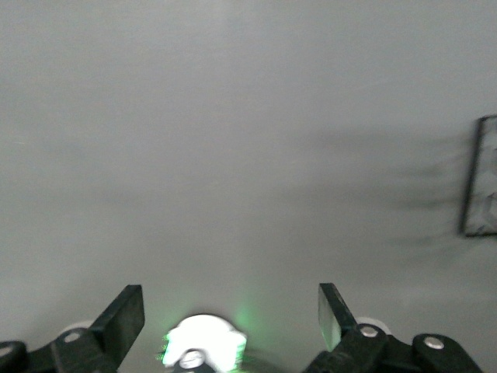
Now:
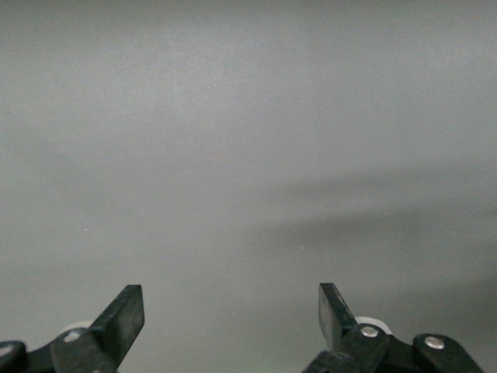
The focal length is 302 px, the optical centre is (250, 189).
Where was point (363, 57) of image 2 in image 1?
out of view
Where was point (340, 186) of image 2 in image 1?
[251, 129]
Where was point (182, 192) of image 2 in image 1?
[105, 118]
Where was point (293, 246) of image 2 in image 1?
[206, 180]
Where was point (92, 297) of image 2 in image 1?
[34, 203]
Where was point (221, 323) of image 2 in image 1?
[144, 240]
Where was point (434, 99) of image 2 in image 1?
[349, 50]
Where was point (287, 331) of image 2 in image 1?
[200, 254]
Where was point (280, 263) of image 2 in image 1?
[194, 194]
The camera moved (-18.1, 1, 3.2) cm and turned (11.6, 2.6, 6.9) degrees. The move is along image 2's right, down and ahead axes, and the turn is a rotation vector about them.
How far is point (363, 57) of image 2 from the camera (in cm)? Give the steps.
Same point in image 1: out of view, so can't triangulate
Depth ≈ 46.3 cm
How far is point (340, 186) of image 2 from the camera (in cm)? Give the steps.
Same point in image 1: (251, 129)
Lens distortion: small
Corrected for the turn = (251, 129) rotated by (-11.6, -2.6, -6.9) degrees = (234, 192)
Shift in x = 234 - 340 = -106 px
Pixels from centre = 234 - 250 = -16 px
Depth = (focal length × move right - pixels from centre × move ahead) / shift = (302 × (-18.1) - (-16) × 3.2) / (-106) = (-5466.2 - (-51.2)) / (-106) = -5415 / (-106) = 51.1 cm
